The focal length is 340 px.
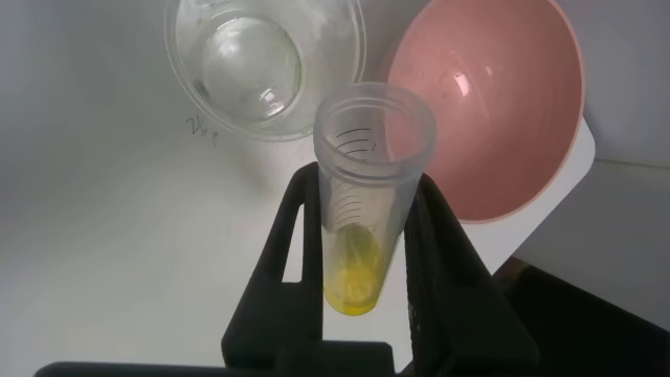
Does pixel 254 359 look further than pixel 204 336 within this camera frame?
No

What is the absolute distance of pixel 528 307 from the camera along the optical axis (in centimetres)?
78.6

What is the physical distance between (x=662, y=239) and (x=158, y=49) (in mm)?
537

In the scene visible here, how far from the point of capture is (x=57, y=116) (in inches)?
7.98

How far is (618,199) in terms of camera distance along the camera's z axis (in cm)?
39.0

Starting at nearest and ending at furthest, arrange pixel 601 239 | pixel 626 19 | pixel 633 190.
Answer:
pixel 626 19 < pixel 633 190 < pixel 601 239

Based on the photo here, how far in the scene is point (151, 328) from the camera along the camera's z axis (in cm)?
24.7

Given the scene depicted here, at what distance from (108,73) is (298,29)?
124mm

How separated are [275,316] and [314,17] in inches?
8.67

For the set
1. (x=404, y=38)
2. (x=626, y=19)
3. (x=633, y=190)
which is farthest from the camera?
(x=633, y=190)

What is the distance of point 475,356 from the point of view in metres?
0.065

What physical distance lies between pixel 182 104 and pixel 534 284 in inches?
33.78

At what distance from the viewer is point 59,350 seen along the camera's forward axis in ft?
0.758

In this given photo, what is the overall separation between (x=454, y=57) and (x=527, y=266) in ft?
2.450

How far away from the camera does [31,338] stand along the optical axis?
0.736 ft

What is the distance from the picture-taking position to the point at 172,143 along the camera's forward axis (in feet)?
0.740

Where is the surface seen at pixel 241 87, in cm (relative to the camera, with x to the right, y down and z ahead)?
(-6.1, -7.1, 22.9)

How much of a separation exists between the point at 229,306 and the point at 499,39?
0.923 feet

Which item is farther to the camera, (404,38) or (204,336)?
(204,336)

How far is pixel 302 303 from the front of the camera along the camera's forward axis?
0.252 feet

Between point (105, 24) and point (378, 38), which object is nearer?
point (105, 24)

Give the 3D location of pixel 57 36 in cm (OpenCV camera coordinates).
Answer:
(-16.0, -9.0, 19.5)

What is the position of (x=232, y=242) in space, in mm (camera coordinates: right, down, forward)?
(-74, 37, 253)
